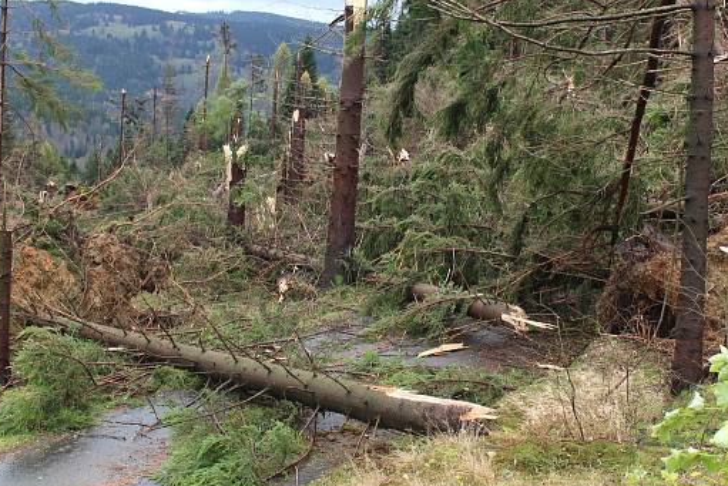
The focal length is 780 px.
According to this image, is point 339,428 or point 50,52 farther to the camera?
point 50,52

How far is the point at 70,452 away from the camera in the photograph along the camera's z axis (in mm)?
6454

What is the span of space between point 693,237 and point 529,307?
3.66m

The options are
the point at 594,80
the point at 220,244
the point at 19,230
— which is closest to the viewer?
the point at 594,80

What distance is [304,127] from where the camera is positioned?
16.3 meters

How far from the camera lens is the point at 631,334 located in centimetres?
689

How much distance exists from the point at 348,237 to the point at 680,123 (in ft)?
19.0

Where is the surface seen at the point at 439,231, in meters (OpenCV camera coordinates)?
(0.98, -0.15, 10.05)

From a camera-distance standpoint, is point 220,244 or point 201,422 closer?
point 201,422

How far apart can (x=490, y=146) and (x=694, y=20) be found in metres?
3.11

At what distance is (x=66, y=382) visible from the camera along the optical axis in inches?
280

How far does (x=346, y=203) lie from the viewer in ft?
38.7

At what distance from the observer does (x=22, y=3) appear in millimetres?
10505

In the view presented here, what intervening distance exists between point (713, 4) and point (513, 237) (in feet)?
13.4

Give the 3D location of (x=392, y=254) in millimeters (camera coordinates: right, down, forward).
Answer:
(383, 145, 10384)

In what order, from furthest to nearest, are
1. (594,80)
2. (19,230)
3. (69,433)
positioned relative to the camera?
(19,230), (69,433), (594,80)

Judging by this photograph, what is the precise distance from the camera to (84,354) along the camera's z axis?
737cm

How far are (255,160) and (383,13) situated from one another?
9.17 metres

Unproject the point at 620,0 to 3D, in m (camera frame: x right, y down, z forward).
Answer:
(2.13, -2.01, 6.27)

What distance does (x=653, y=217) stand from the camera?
26.6 ft

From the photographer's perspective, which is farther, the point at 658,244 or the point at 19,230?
the point at 19,230

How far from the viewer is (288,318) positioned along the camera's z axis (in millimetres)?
9259

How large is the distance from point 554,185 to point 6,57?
727 cm
